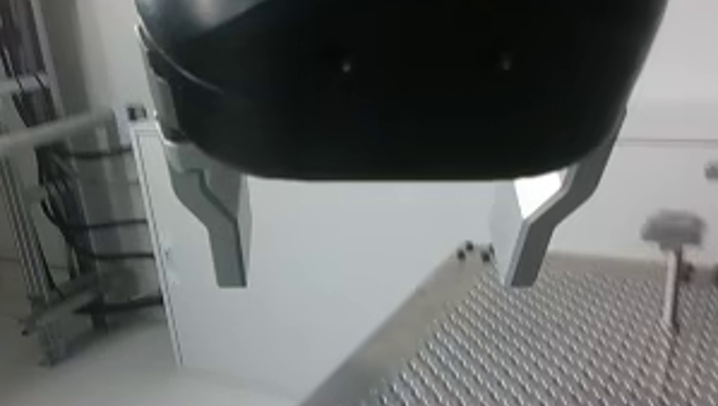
Prompt: I want the depth gap: how far behind point (459, 383) is point (147, 277), in feet?
Response: approximately 5.2 feet

Prompt: depth from camera for the post at (673, 270)
Give it in feet.
Response: approximately 2.2 feet

Prompt: Is distance camera to point (133, 82) smaller than 4 feet?
Response: no

